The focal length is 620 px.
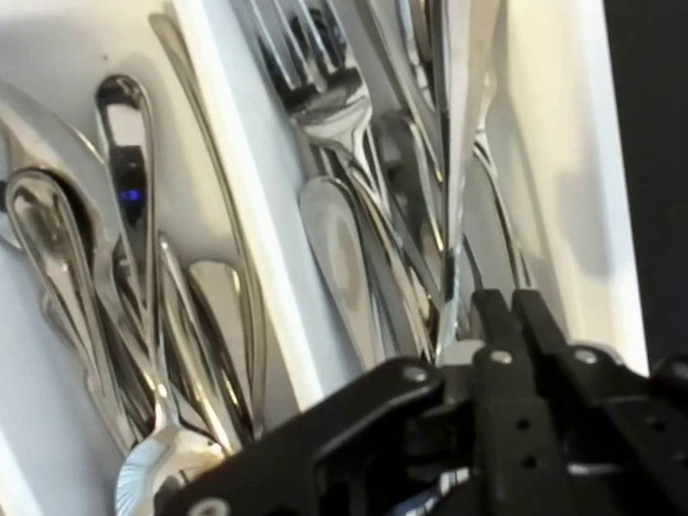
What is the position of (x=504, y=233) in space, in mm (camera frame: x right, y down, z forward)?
(52, -8, 197)

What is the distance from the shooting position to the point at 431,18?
17.9cm

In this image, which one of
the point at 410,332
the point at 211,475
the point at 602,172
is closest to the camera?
the point at 211,475

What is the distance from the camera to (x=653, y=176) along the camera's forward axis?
0.667 ft

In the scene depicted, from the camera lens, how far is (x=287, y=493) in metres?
0.090

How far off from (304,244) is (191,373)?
0.059 meters

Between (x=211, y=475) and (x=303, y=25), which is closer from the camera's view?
(x=211, y=475)

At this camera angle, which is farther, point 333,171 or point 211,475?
point 333,171

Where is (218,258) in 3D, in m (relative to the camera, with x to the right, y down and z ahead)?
(-0.040, 0.000, 0.205)

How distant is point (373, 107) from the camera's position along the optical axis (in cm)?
18.7

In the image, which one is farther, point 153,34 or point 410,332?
point 410,332

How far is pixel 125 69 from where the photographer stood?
0.187 metres

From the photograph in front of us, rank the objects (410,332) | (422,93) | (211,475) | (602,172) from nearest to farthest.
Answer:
(211,475)
(602,172)
(422,93)
(410,332)

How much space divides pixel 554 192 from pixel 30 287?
0.166 meters

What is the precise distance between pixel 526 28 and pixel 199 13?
0.090 m

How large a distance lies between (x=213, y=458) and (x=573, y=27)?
17.1 cm

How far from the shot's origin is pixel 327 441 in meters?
0.100

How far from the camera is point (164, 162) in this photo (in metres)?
0.195

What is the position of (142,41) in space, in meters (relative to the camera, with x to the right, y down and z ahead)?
(-0.057, -0.062, 0.185)

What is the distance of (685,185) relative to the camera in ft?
0.668

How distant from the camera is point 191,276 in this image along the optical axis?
0.670ft

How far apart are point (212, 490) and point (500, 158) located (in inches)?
5.41
